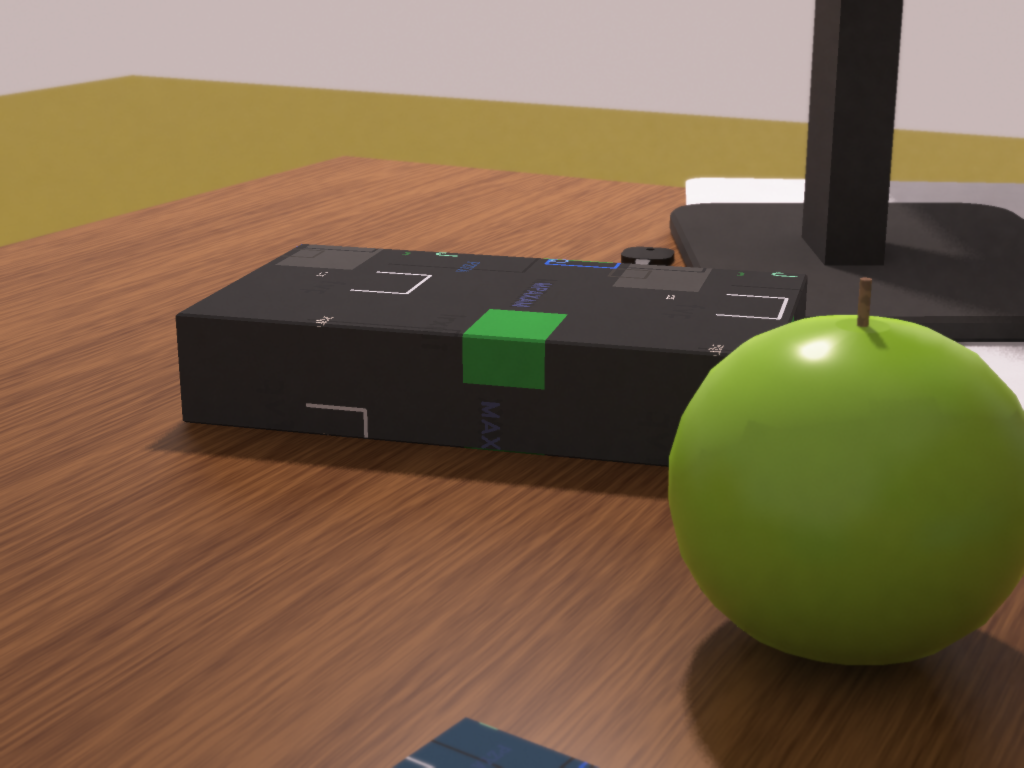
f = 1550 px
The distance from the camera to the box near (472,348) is 18.2 inches.
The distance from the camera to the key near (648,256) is 27.5 inches.
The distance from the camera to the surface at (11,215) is 150.8 inches.
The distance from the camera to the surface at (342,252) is 22.2 inches.
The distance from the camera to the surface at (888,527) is 11.9 inches.
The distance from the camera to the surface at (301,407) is 19.0 inches.
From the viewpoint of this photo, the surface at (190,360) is 19.2 inches away.
